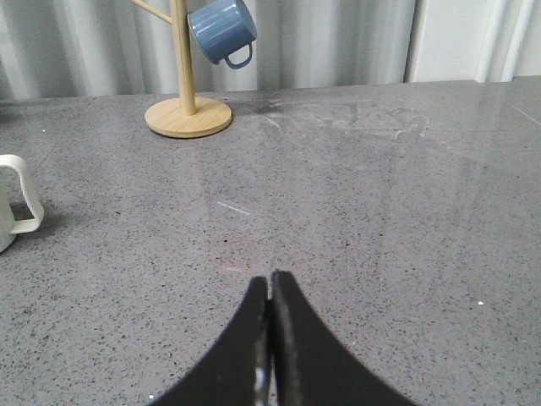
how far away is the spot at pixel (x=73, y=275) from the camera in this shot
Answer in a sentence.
The depth is 35.8 cm.
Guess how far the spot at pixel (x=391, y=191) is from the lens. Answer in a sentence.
It's roughly 45.9 cm from the lens.
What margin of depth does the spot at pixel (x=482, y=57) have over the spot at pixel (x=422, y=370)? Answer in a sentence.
The gap is 45.3 cm.
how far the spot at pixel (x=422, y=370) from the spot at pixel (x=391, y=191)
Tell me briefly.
~21.9 cm
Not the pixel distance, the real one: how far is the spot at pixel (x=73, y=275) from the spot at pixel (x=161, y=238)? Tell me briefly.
About 8.0 cm, straight-line.
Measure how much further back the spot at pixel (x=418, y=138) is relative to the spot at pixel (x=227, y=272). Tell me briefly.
21.1 cm behind.
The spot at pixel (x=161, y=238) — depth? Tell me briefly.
39.8 cm, roughly.
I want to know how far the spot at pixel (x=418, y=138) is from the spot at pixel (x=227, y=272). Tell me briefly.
About 35.0 cm, straight-line.
